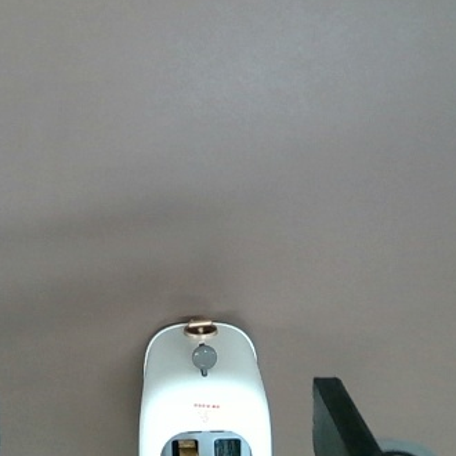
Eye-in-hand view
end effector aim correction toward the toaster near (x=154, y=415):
left 2.4 centimetres and down 21.0 centimetres
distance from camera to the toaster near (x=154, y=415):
54.7 centimetres
